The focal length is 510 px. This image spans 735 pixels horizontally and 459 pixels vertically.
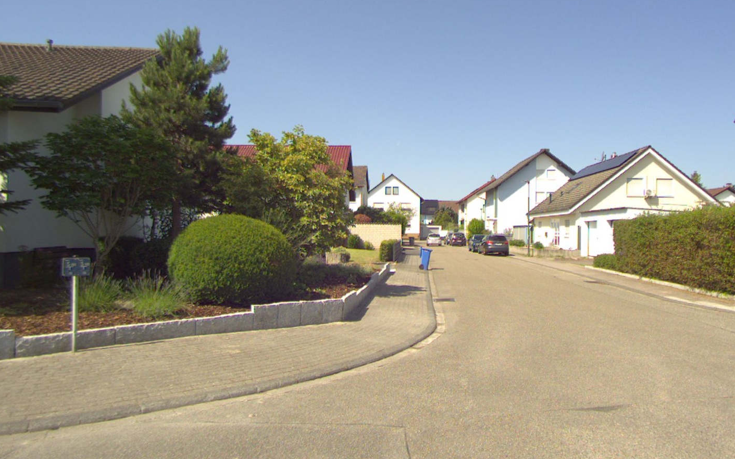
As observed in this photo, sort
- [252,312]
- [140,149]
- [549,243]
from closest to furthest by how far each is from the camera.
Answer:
[252,312]
[140,149]
[549,243]

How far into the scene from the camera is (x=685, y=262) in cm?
1439

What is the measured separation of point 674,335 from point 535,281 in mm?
8123

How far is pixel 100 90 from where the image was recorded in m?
14.0

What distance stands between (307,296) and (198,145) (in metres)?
4.75

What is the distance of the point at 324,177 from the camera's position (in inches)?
465

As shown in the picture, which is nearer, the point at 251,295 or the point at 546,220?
the point at 251,295

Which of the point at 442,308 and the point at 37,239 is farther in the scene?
the point at 37,239

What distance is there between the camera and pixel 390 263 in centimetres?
2269

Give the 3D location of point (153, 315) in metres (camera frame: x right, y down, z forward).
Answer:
(-3.08, 1.19, 7.39)

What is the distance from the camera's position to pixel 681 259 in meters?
14.8

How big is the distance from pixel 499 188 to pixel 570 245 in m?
27.1

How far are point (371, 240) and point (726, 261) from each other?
24.4 meters

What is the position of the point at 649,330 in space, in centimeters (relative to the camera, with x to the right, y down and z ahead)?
(453, 156, 824)

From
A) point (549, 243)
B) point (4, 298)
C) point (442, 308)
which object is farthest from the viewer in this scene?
point (549, 243)

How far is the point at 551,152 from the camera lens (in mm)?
62753

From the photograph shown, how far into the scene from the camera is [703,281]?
13788 millimetres

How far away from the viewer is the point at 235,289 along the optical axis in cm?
829

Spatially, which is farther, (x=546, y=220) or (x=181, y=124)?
(x=546, y=220)

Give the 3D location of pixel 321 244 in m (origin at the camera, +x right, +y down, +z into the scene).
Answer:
(-1.19, 0.36, 13.22)

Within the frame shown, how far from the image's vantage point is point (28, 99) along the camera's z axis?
410 inches

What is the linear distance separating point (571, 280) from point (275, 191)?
32.5 feet

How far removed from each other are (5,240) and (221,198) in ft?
15.6
